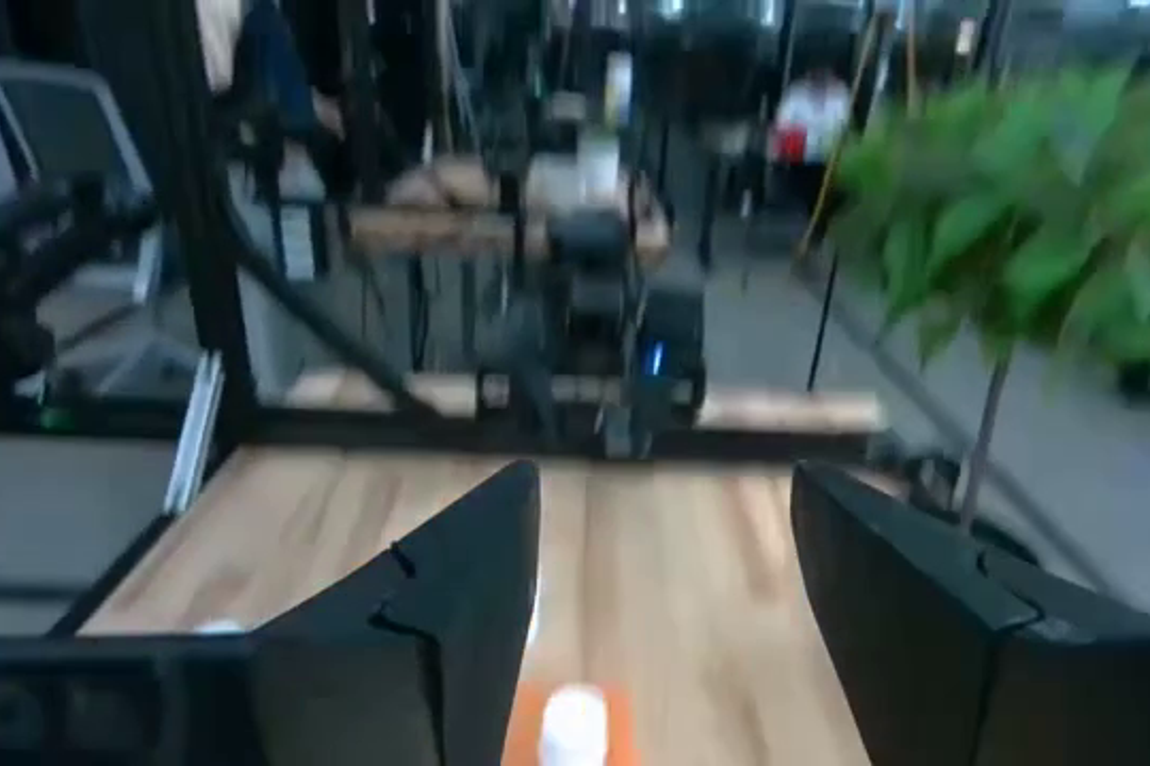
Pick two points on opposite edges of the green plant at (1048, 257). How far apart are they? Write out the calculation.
Actual span ≈ 17.8 cm
Edge pixels: (928, 100), (1128, 362)
Span in the image = √((1128 − 928)² + (362 − 100)²) = 330 px
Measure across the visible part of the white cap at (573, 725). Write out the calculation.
Actual span ≈ 3.6 cm
Edge pixels: (544, 725), (608, 725)
Span in the image = 608 − 544 = 64 px
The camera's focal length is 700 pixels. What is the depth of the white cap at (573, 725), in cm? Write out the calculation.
Distance from the camera = focal length × actual span ÷ span in the image = 700 × 3.6 ÷ 64 = 39.4 cm
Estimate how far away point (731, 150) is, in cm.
353.5
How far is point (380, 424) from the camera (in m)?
0.771
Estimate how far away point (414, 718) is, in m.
0.057
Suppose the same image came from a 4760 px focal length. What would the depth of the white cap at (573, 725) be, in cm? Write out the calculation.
Distance from the camera = focal length × actual span ÷ span in the image = 4760 × 3.6 ÷ 64 = 267.8 cm
